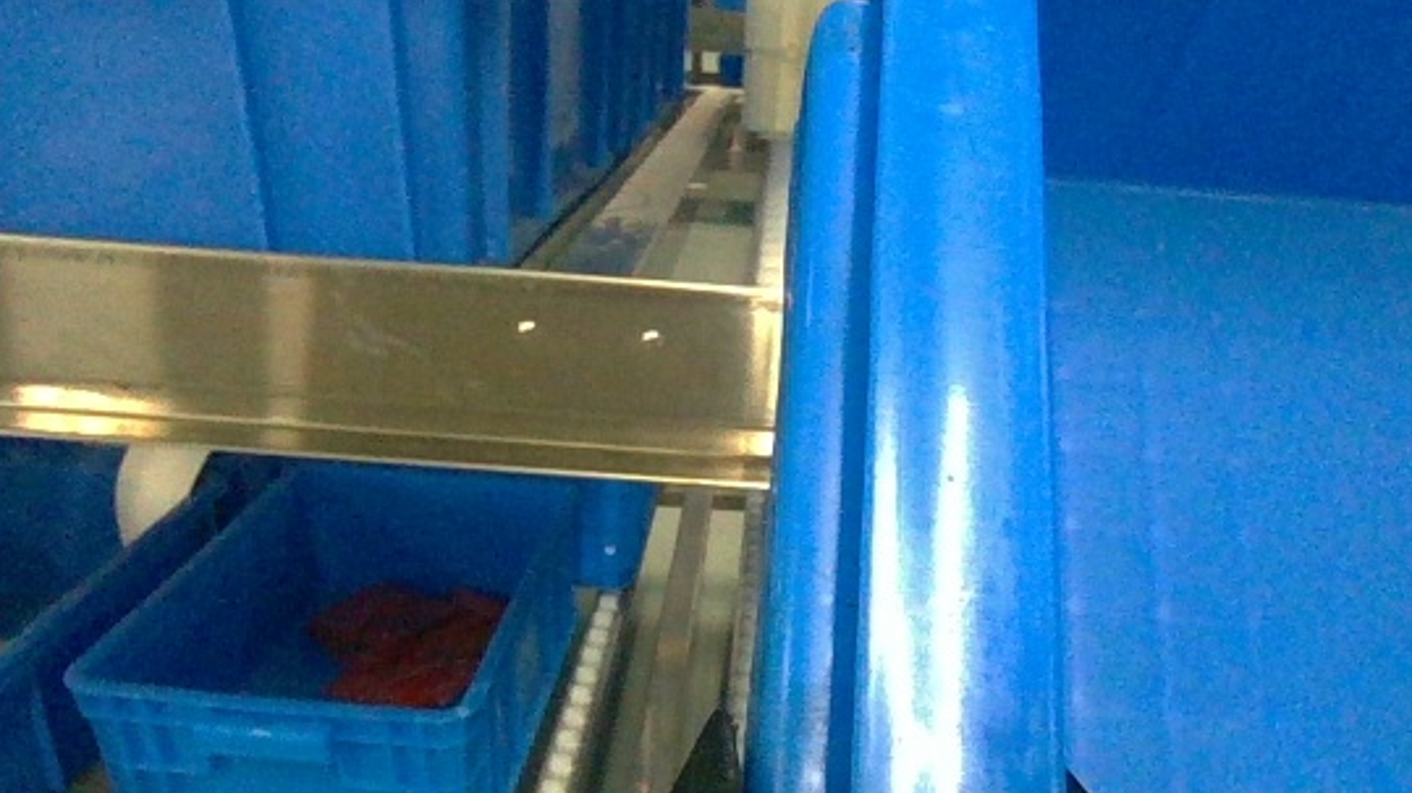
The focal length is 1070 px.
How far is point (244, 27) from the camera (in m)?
0.436
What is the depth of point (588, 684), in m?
1.107
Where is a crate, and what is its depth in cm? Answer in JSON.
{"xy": [226, 744], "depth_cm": 81.2}
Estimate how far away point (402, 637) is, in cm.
109.6
